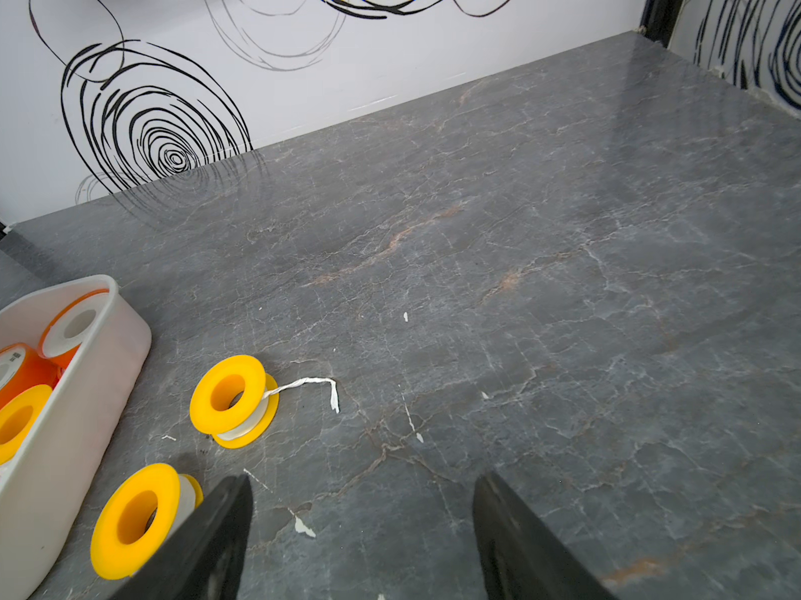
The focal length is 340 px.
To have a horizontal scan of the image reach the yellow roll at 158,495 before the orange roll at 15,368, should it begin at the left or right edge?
right
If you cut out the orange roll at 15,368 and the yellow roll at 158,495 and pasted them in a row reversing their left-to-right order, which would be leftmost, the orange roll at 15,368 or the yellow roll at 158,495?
the yellow roll
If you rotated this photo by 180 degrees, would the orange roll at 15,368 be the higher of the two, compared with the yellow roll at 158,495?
no
